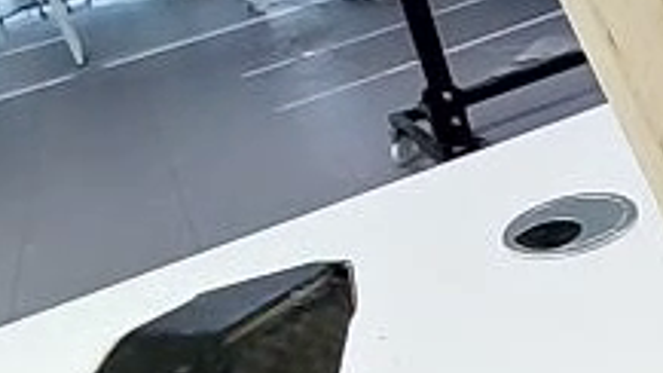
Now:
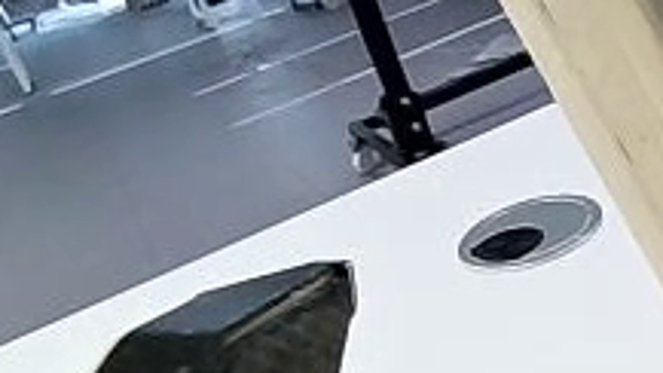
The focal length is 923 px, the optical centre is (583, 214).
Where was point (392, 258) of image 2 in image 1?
[426, 245]
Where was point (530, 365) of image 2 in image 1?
[563, 343]
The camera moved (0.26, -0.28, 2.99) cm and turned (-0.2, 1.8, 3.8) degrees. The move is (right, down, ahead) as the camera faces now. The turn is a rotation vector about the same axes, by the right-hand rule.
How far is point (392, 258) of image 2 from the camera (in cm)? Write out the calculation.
Match in image 1: (426, 245)
Lens distortion: small
Corrected for the turn = (426, 245) rotated by (0.2, -1.8, -3.8) degrees = (398, 253)
Shift in x = 398 - 392 = 6 px, too small to triangulate
Depth ~ 37.2 cm
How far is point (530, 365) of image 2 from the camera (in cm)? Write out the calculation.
Match in image 1: (563, 343)
Lens distortion: small
Corrected for the turn = (563, 343) rotated by (0.2, -1.8, -3.8) degrees = (542, 342)
Shift in y = 342 - 365 = -23 px
Pixels from centre = 342 - 214 = 128 px
Depth = (focal length * move down - pixels from centre * move ahead) / shift = (923 * (-0.28) - 128 * 2.99) / (-23) = (-258.44 - 382.72) / (-23) = -641.16 / (-23) = 27.9 cm
